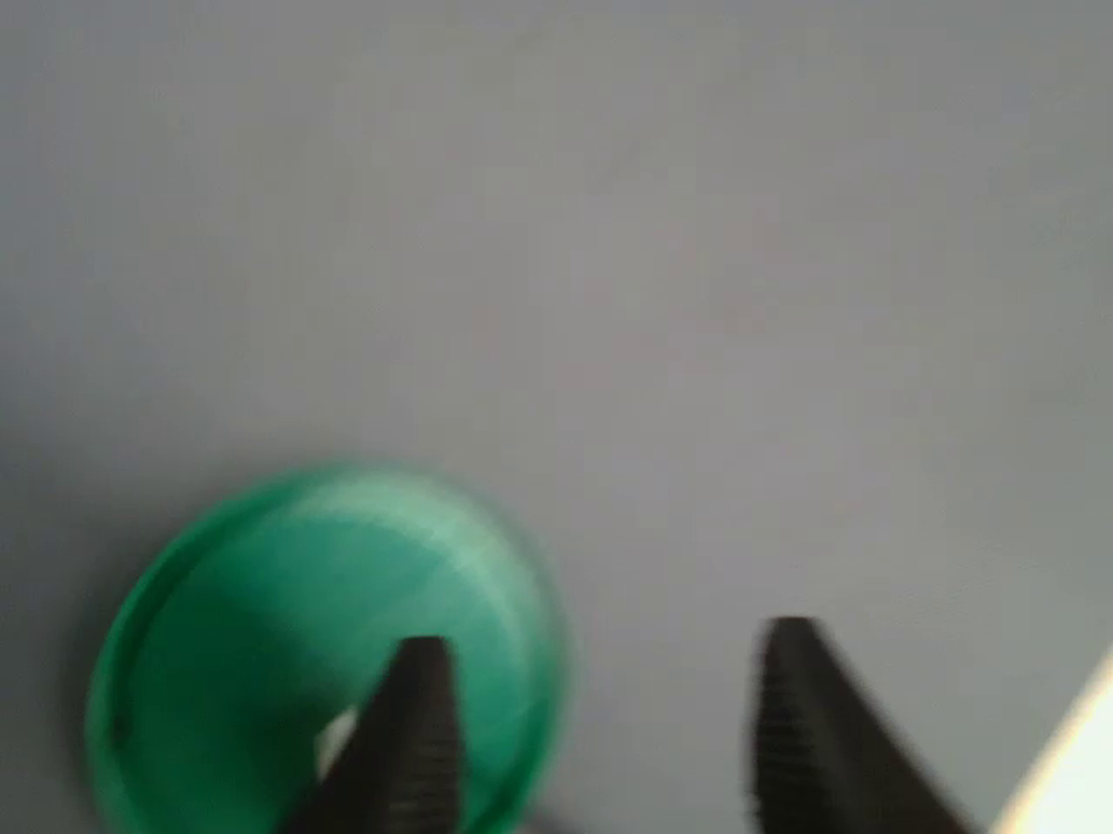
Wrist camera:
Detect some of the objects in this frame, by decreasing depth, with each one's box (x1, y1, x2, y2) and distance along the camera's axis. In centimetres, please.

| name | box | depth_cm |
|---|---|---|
| white object | [993, 648, 1113, 834] | 25.8 |
| white object | [315, 707, 358, 780] | 20.4 |
| green plastic bowl | [85, 467, 567, 834] | 19.9 |

